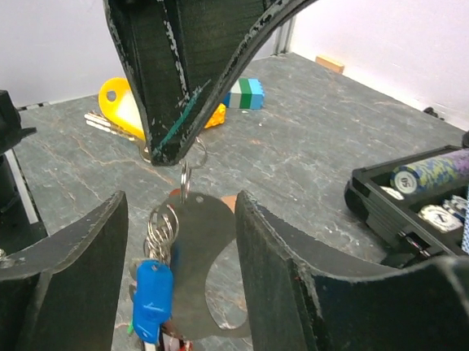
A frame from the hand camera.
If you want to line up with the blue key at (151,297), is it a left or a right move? I'd say left.
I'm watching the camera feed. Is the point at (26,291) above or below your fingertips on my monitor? The point at (26,291) appears below the fingertips in the image.
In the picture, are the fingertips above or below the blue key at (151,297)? The fingertips appear above the blue key at (151,297) in the picture.
